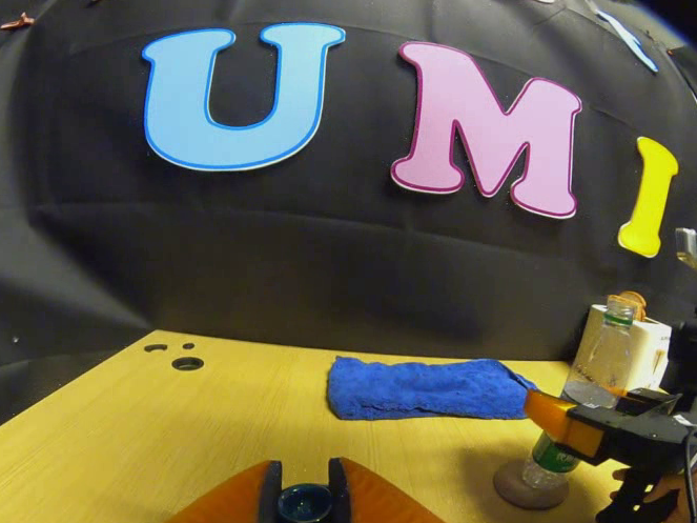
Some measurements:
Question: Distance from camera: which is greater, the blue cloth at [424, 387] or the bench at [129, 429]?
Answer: the blue cloth

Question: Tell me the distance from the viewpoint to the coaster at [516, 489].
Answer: 23.7 centimeters

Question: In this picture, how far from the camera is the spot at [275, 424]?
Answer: 35.7 centimeters

